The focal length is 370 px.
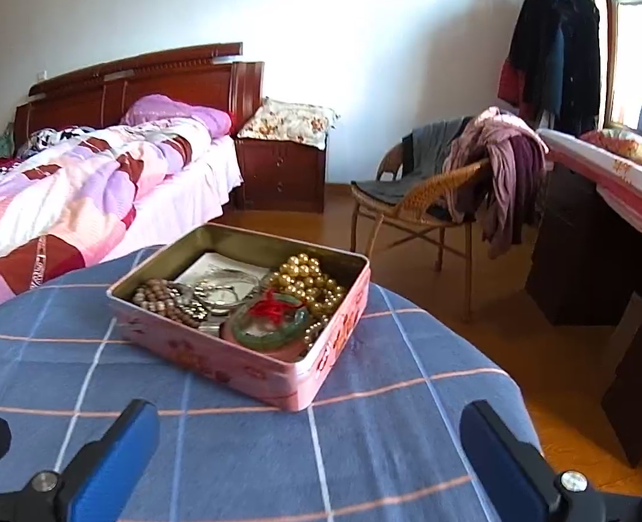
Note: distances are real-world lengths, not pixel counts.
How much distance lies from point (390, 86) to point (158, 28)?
5.385 feet

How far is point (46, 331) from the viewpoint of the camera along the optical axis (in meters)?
0.29

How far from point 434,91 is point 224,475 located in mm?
2552

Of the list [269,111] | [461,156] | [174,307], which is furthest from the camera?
[269,111]

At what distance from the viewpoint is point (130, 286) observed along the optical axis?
1.030 feet

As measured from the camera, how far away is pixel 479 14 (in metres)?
1.95

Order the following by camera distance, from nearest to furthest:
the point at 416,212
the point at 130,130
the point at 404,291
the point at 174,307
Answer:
the point at 174,307, the point at 416,212, the point at 404,291, the point at 130,130

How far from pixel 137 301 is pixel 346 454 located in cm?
22.7

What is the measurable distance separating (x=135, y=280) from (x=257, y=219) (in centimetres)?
183.9

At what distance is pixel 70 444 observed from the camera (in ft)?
0.64

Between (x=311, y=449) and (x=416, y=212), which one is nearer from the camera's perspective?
(x=311, y=449)

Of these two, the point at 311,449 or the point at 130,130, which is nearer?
the point at 311,449

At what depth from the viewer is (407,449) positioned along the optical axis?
213mm

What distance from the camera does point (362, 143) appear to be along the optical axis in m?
2.42

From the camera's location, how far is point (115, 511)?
6.6cm

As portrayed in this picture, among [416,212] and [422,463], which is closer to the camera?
[422,463]

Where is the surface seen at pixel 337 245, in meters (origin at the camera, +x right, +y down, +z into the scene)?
(0.082, -0.079, 1.868)

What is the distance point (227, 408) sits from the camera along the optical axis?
24.4cm

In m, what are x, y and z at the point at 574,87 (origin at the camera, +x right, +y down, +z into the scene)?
(1.385, -0.992, 1.502)

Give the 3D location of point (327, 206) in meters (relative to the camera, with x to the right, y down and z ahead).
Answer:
(0.040, -0.354, 2.371)

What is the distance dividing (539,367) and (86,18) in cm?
346.5

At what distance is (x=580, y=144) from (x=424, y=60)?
1417 mm

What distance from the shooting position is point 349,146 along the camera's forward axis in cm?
243.3
